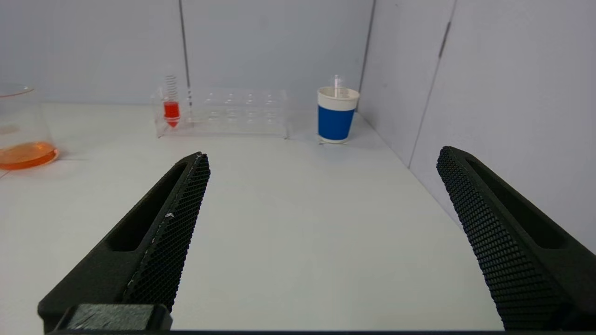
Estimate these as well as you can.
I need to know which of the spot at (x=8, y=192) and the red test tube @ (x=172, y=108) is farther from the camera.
red test tube @ (x=172, y=108)
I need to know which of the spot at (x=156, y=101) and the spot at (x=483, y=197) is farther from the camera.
spot at (x=156, y=101)
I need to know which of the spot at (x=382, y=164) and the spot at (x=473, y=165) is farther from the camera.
spot at (x=382, y=164)
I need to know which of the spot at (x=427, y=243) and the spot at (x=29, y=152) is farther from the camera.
spot at (x=29, y=152)
